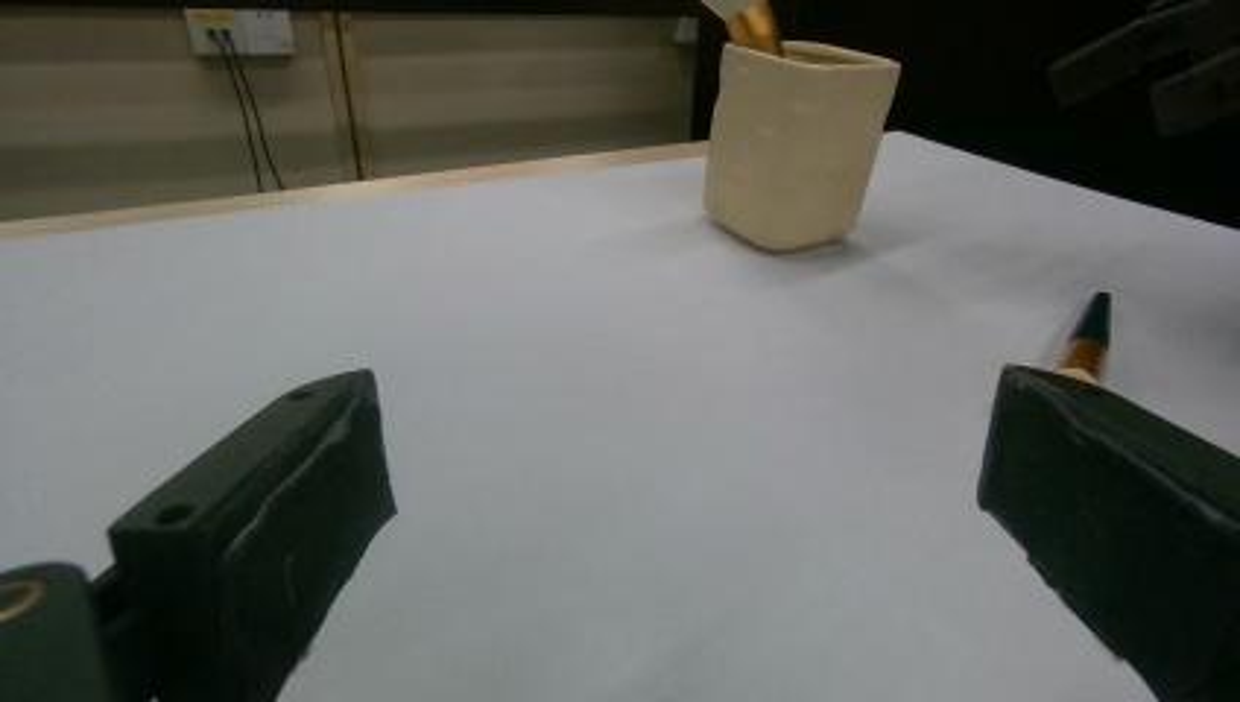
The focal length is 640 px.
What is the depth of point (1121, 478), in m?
0.068
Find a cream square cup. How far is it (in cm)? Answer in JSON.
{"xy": [802, 106], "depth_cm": 33.7}
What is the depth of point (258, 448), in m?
0.067
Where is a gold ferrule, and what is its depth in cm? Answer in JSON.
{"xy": [750, 27], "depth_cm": 35.8}
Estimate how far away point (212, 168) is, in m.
1.274
